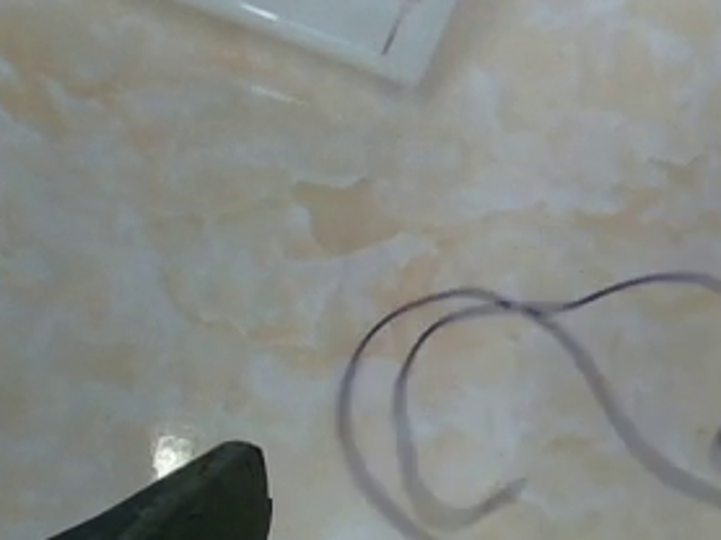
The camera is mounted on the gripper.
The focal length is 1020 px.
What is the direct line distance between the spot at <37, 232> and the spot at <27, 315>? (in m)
Somewhere around 0.028 metres.
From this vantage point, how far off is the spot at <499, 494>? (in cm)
That's 37.8 centimetres.
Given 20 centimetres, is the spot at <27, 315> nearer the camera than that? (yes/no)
no
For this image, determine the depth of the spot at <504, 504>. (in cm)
It's about 37.8 centimetres away.
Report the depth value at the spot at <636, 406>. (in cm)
39.8 centimetres or so.
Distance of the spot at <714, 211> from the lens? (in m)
0.422 metres from the camera.
